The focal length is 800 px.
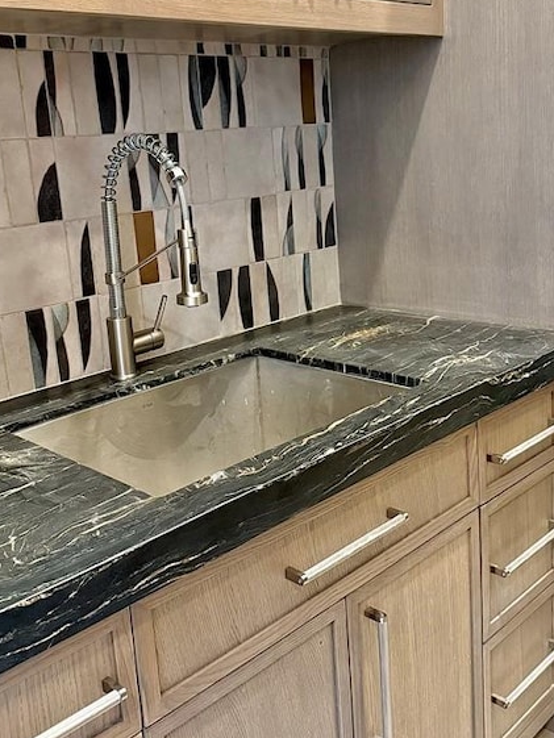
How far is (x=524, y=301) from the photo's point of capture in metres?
1.55

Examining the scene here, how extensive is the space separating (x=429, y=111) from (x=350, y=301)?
0.48 meters

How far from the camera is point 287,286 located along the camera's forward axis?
1.75 meters

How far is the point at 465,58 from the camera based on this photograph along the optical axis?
1.50 metres

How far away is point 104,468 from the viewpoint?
133cm

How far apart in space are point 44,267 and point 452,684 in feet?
3.19

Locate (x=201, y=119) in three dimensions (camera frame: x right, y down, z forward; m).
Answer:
(-0.15, -0.49, 1.51)

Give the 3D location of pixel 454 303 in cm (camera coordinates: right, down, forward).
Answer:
(37, -14, 166)

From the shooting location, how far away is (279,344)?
5.17 feet

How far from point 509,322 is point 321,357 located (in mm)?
403

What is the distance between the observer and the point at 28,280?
4.30ft

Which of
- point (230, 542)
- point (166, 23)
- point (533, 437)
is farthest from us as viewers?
point (533, 437)

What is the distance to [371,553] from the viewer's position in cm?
115

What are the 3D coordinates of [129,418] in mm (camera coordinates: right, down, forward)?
(-255, 85, 1380)

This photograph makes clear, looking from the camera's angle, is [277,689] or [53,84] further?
[53,84]

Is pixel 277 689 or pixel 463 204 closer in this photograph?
pixel 277 689

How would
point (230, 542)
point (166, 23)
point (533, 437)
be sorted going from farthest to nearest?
point (533, 437)
point (166, 23)
point (230, 542)

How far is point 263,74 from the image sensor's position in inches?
63.2

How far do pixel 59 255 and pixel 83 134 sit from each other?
0.21 meters

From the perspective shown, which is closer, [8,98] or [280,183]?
[8,98]

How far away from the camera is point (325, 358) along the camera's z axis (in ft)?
4.76

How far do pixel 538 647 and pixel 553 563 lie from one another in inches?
6.4

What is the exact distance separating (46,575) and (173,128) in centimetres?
96
